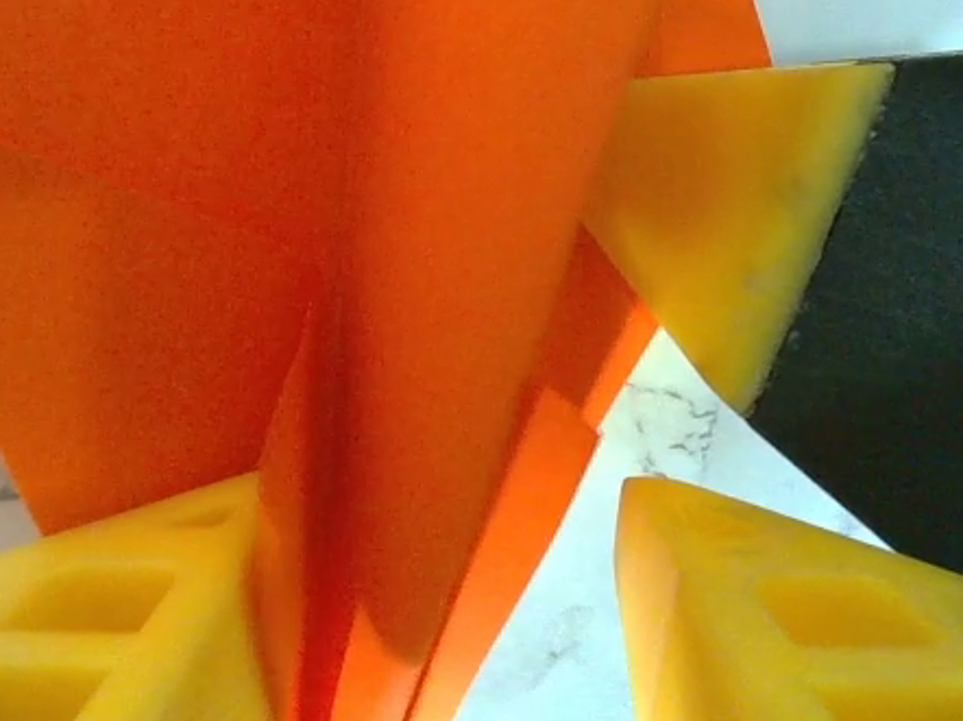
In the wrist camera image, what side-to-side and up-down translation aligns the tool tip with the folded paper @ column 306, row 62, in centimetres?
1.7 cm to the left; 4.5 cm up
What distance separates the folded paper @ column 306, row 62 from the camera, in centimetres?
9.2 cm
